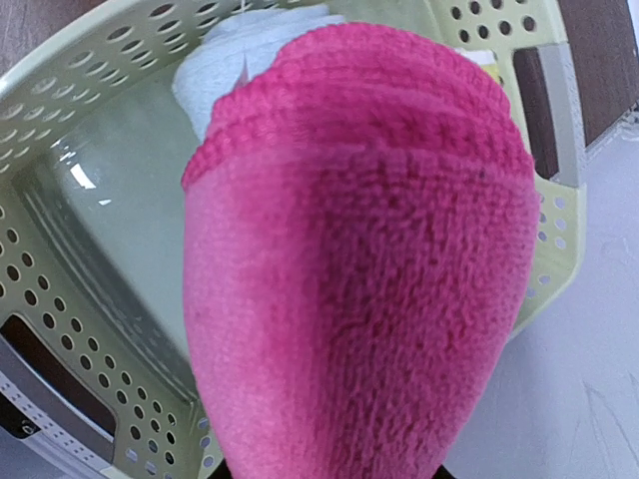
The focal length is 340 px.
Depth estimate for the spot at x=50, y=138, please. I need it in cm.
Answer: about 12.2 cm
The spot at x=156, y=432 or the spot at x=92, y=40: which one is farther away from the camera?
Answer: the spot at x=156, y=432
Q: distance between the spot at x=92, y=40 and the spot at x=79, y=353 in cm?
Answer: about 14.7 cm
30 cm — is the spot at x=79, y=353 closer than that to the camera?
Answer: yes
What distance is the spot at x=59, y=242 from the camera at in cm?
Answer: about 14.9 cm
Give an estimate of the distance between the spot at x=147, y=442 and the spot at x=580, y=466. I need it in cm.
Answer: about 25.7 cm
